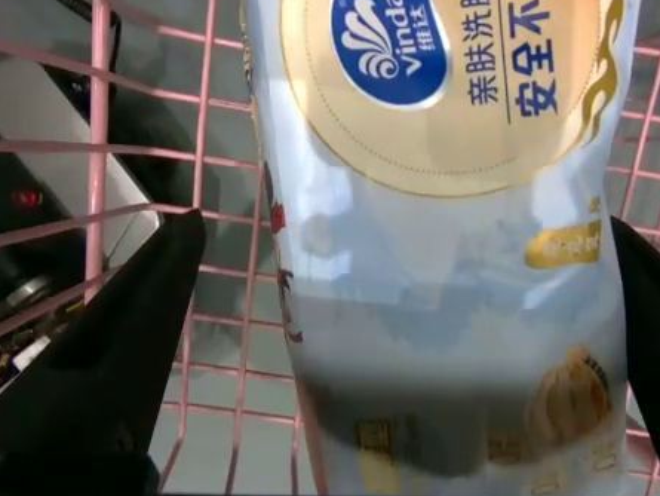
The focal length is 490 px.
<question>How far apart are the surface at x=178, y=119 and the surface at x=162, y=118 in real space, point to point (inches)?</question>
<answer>1.1 in</answer>
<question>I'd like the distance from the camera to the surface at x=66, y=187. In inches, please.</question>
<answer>24.1 in</answer>
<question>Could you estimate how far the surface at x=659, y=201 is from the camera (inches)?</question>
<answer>27.8 in</answer>
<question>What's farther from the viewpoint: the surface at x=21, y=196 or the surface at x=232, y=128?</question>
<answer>the surface at x=232, y=128</answer>
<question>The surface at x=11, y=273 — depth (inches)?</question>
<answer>26.3 in</answer>
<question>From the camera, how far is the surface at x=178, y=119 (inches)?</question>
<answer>31.4 in</answer>
